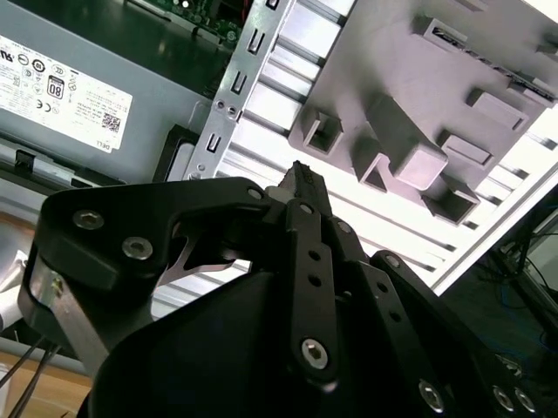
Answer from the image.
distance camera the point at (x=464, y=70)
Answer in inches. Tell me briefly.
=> Approximately 12.7 inches.
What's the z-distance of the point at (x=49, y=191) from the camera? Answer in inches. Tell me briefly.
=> The point at (x=49, y=191) sits about 8.7 inches away.
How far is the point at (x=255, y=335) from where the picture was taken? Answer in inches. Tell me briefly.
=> The depth is 2.8 inches.
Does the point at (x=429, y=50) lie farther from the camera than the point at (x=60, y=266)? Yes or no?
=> yes
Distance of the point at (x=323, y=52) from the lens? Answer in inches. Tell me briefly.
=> Maybe 12.8 inches.
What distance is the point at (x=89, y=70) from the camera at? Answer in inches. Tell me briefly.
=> I'd say 7.6 inches.
